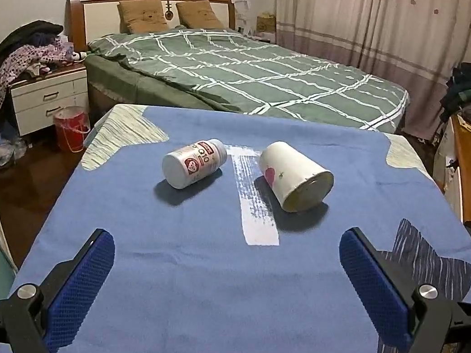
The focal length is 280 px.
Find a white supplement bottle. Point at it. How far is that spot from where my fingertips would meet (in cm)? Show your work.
Where the fingertips would meet: pixel (222, 229), depth: about 13.1 cm
White supplement bottle: pixel (194, 161), depth: about 34.4 cm
Forward = object depth - fingertip depth = 34.4 - 13.1 = 21.3 cm
Right of the fingertips: about -3.5 cm
Down from the fingertips: about -2.8 cm
Total distance = sqrt(forward^2 + right^2 + down^2) = sqrt(21.3^2 + (-3.5)^2 + (-2.8)^2) = 21.8 cm
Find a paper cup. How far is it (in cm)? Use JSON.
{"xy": [300, 183], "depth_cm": 31.5}
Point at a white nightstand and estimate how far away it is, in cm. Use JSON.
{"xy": [38, 98], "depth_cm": 155.8}
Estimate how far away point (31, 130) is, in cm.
160.6
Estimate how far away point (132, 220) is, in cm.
30.2
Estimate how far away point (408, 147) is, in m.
0.51
